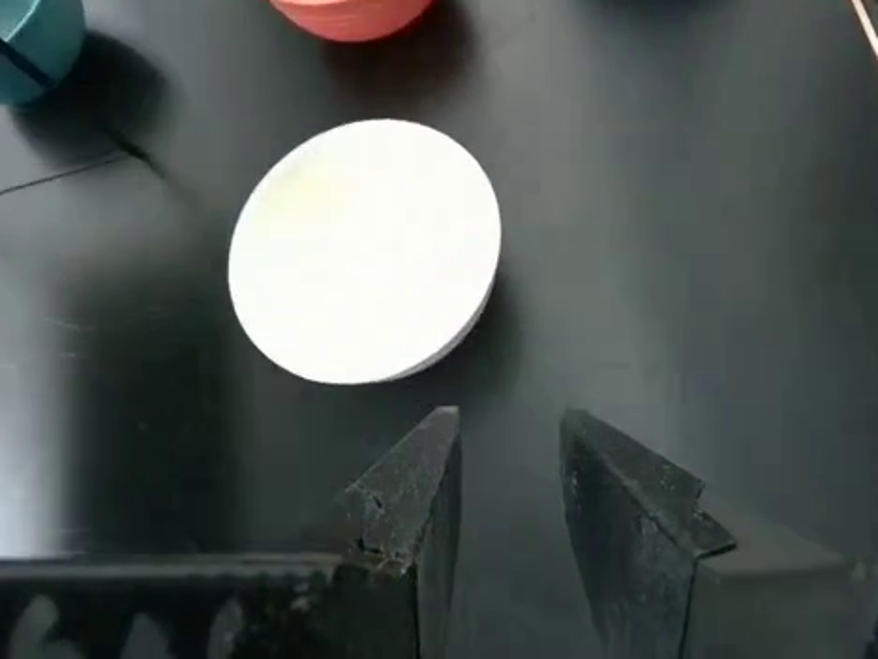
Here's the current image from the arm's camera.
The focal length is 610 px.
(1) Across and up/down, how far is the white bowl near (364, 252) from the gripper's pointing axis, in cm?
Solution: Shift 6.1 centimetres to the left and 2.1 centimetres down.
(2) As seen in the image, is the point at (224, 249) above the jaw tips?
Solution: Yes.
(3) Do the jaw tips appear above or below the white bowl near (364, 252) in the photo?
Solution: In the photo, the jaw tips are below the white bowl near (364, 252).
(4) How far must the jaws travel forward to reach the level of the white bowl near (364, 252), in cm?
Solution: 23.6 centimetres ahead.
